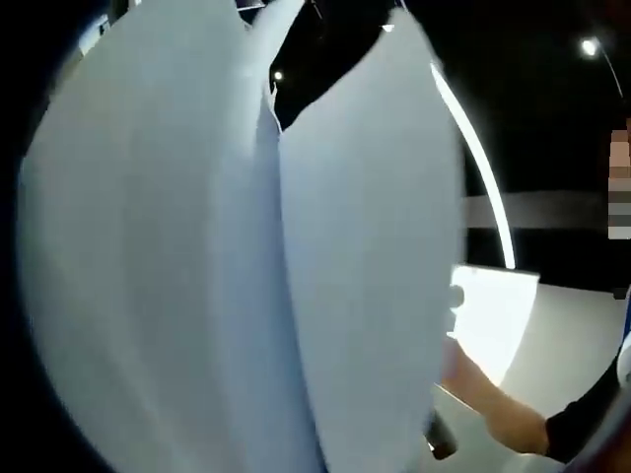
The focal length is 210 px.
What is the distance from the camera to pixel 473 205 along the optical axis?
7.057 ft

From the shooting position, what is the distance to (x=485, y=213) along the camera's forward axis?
2075 mm

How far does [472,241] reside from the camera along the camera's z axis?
8.582 feet

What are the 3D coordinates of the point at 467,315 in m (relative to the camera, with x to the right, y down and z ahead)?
(1.791, 1.053, 2.247)

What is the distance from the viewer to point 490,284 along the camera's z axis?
7.606 ft

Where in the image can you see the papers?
(197, 266)

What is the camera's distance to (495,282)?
2.273 metres

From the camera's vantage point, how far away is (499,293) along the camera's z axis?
2.111m

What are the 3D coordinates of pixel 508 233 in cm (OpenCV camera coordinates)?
(187.5, -5.0, 167.3)

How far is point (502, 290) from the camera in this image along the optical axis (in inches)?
82.94

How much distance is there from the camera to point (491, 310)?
6.679ft
